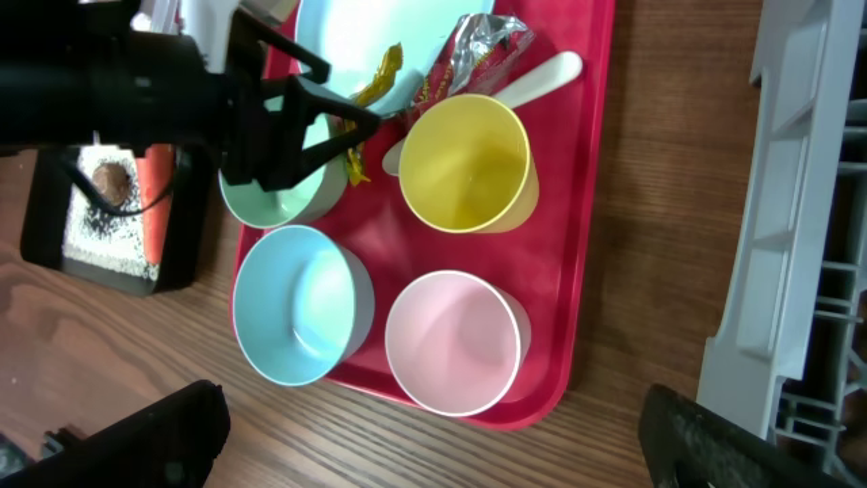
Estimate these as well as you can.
the white spoon up/down from approach axis (gripper frame): up by 0.055 meters
approach-axis distance from fingertips to the white spoon: 0.247 meters
the light blue bowl at pixel <302, 309> offset from the jaw tips along pointing direction: 0.250 meters
the white spoon left-right relation to gripper: right
the pink cup at pixel <458, 323> horizontal offset from tool tip: right by 0.019 meters
lateral move to align with the yellow cup at pixel <468, 168>: right by 0.025 meters
